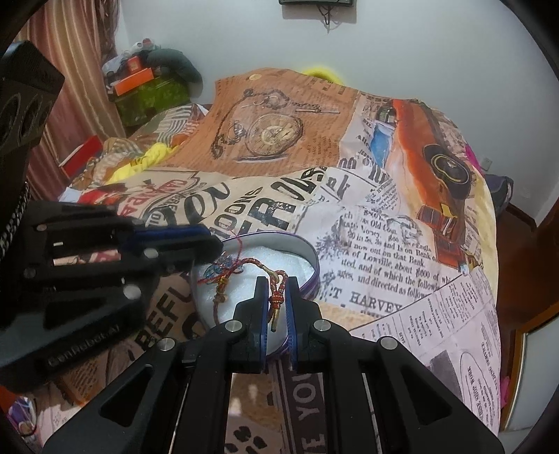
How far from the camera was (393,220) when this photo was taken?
0.20 m

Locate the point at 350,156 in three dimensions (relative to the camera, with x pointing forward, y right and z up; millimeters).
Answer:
(335, 133, 126)

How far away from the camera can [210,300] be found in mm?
148

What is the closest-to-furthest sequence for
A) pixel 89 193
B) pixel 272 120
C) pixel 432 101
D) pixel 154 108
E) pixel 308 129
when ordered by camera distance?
pixel 89 193 < pixel 308 129 < pixel 272 120 < pixel 432 101 < pixel 154 108

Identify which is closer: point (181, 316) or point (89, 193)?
point (181, 316)

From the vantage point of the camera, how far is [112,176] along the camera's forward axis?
462mm

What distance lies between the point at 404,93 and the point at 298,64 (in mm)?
642

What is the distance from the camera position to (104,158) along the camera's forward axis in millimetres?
687

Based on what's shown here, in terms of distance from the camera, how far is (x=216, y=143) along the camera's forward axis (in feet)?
1.52

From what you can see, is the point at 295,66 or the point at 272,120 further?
the point at 295,66

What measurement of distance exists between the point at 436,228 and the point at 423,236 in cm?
17.9

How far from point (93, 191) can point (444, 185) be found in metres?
0.72

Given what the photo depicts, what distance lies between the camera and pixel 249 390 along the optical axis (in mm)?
123

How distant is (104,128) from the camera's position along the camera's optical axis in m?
1.18

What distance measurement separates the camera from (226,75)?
1212 mm

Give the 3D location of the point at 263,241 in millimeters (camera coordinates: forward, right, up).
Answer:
(175, -7, -9)

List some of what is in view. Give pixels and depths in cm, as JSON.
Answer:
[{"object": "round purple-rimmed tin", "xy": [309, 253], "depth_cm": 16.1}]

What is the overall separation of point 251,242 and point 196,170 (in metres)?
0.33
